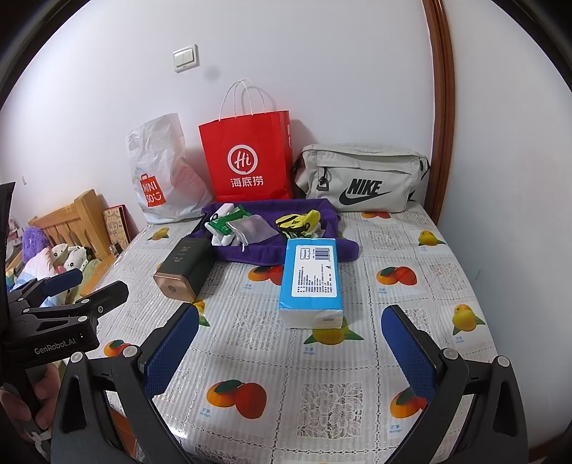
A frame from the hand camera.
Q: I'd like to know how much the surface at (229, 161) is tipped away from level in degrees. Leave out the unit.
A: 90
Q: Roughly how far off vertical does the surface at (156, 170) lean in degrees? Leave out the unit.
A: 11
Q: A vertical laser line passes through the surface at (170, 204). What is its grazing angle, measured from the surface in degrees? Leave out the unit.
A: 13
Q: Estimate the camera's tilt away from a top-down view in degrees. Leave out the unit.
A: 57
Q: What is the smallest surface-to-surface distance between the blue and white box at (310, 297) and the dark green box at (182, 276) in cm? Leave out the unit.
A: 15.4
